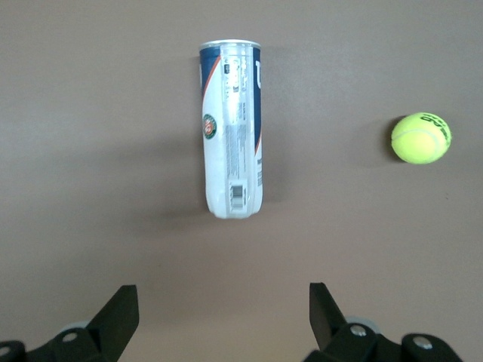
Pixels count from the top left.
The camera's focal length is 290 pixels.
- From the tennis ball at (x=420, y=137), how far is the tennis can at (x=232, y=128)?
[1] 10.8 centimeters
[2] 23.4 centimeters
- 2
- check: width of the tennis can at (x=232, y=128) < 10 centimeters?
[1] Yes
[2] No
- 1
